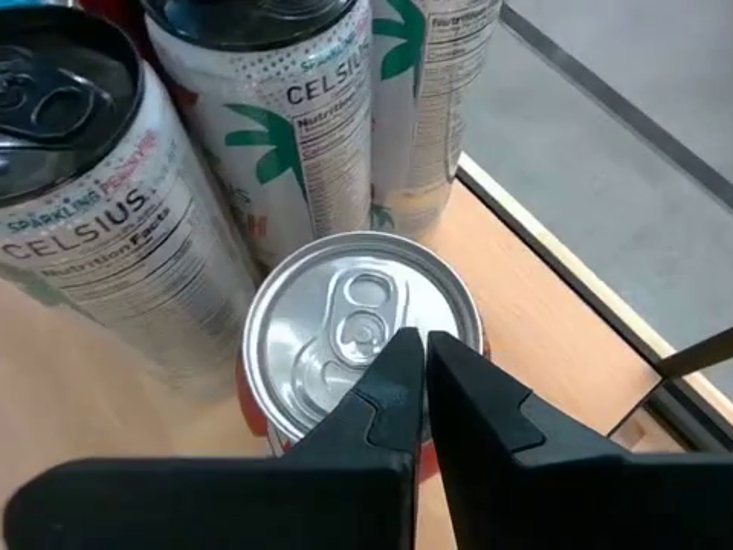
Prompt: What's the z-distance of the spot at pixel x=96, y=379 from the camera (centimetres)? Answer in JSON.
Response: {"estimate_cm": 27.9}

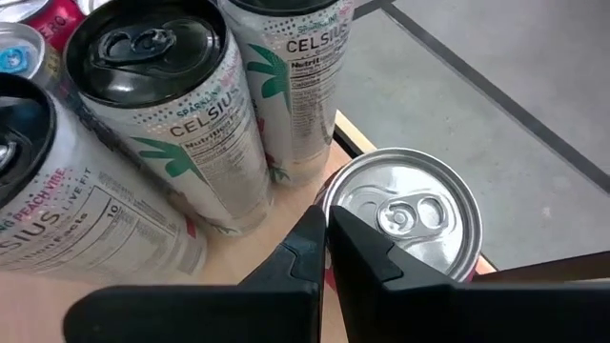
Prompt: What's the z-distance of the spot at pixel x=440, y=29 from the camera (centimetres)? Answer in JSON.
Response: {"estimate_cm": 156.1}

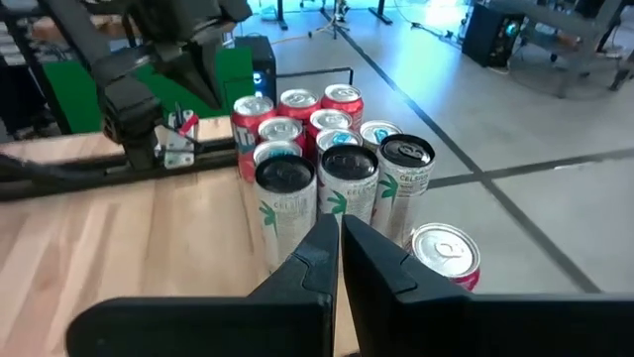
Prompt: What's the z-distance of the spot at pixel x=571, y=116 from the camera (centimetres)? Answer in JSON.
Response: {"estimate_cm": 240.2}

